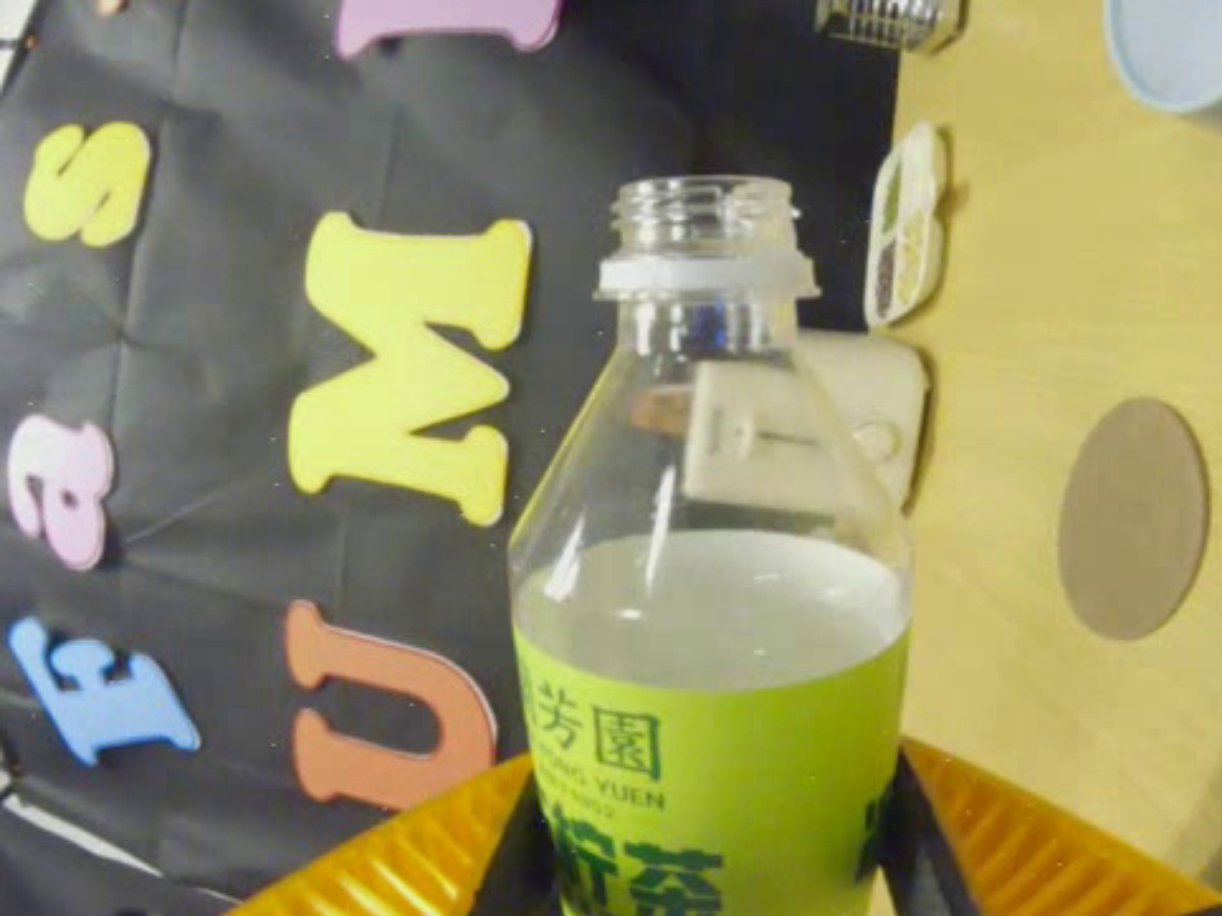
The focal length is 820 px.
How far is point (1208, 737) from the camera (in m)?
0.22
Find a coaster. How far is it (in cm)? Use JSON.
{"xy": [1137, 519], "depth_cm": 30.3}
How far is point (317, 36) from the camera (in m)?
0.78
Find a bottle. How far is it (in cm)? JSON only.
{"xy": [712, 631], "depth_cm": 10.3}
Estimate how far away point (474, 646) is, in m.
0.86
